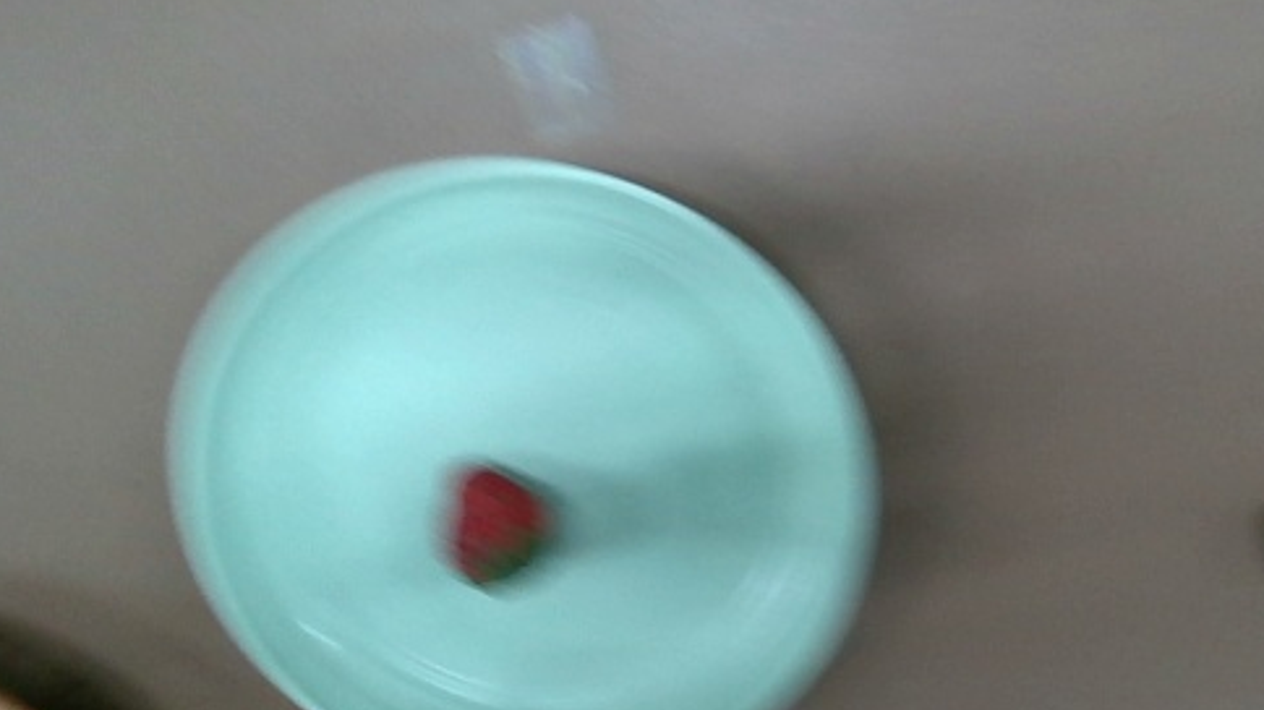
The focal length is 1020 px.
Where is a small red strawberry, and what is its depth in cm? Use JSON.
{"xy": [497, 528], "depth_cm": 29.9}
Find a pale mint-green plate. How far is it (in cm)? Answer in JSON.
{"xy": [544, 319], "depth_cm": 29.8}
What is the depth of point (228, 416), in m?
0.294
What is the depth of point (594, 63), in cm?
28.5
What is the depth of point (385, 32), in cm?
28.2
